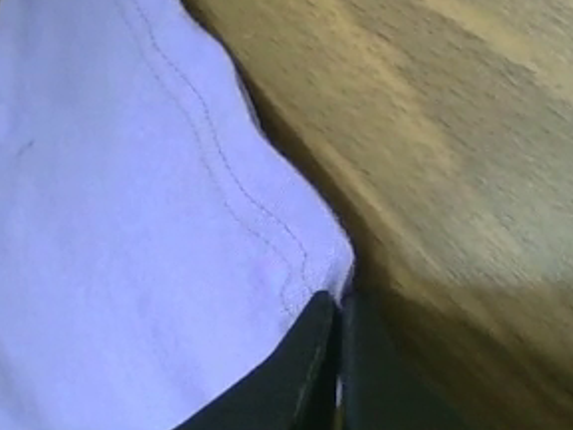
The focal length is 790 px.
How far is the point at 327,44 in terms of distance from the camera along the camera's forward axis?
0.490 feet

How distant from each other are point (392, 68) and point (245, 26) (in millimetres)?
42

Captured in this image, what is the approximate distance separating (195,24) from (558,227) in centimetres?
9.7

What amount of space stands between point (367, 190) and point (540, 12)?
46 millimetres

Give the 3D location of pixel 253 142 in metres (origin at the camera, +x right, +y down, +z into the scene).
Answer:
(-0.006, -0.015, 0.164)

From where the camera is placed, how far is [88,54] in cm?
21.6

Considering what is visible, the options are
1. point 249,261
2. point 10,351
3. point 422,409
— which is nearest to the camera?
point 422,409

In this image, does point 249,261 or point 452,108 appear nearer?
point 452,108

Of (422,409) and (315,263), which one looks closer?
(422,409)

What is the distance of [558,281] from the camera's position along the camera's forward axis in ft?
0.382

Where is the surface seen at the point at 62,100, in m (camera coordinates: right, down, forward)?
(-0.062, -0.032, 0.227)

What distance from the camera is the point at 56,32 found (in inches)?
9.03

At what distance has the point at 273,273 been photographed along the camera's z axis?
161 mm

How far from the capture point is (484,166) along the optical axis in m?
0.125

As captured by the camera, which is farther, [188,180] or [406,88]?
[188,180]

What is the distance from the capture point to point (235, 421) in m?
0.088

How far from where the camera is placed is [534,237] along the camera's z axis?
119 mm

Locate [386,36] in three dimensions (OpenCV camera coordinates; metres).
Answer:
(0.018, -0.032, 0.138)

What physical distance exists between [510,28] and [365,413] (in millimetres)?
65

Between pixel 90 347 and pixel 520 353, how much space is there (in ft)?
0.428

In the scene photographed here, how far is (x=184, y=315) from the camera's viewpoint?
0.606 feet

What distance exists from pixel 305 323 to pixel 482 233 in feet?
0.105

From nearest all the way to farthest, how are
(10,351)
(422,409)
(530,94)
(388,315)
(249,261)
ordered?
1. (422,409)
2. (530,94)
3. (388,315)
4. (249,261)
5. (10,351)
